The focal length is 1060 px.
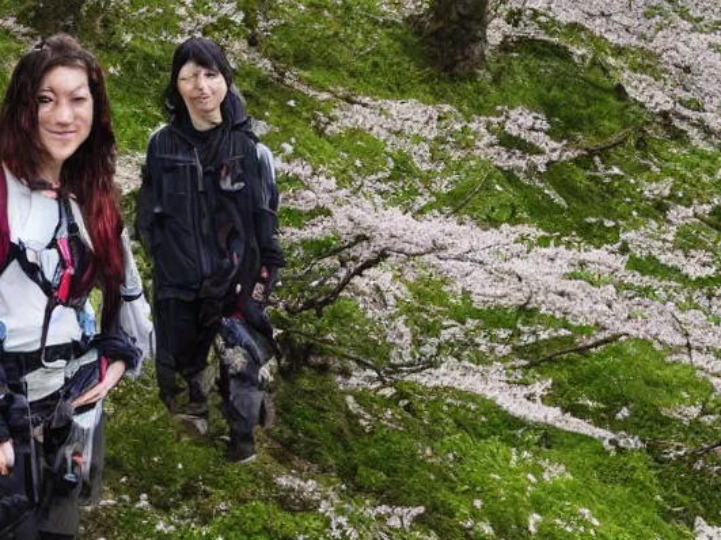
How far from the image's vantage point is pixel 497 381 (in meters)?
7.10

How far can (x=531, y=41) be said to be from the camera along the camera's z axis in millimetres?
11472

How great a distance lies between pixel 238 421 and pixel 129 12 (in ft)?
20.7

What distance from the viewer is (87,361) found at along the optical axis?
3616 mm

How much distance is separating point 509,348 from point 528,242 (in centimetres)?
85

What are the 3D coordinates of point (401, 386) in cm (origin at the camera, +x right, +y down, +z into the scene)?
(28, 76, 700)

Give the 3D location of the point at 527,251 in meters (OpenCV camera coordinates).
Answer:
(1.11, -0.12, 6.94)

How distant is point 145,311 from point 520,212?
5947 mm

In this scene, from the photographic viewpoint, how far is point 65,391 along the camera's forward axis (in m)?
3.55

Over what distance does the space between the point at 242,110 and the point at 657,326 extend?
4069 millimetres

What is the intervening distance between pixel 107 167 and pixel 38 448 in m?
0.92

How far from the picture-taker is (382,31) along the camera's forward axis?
11040 millimetres

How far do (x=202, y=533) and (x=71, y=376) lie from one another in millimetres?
1992

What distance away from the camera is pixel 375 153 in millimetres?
9359

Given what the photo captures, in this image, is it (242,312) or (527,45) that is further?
(527,45)

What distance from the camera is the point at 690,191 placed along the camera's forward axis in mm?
10395

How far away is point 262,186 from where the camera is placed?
457 centimetres

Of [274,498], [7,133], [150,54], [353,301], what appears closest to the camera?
[7,133]

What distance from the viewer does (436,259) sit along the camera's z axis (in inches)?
241

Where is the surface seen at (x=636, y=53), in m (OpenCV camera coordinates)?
(3.13, -2.46, 11.64)

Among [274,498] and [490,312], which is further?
[490,312]

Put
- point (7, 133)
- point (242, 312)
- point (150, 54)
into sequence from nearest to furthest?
point (7, 133) < point (242, 312) < point (150, 54)

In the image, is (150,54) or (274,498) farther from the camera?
(150,54)
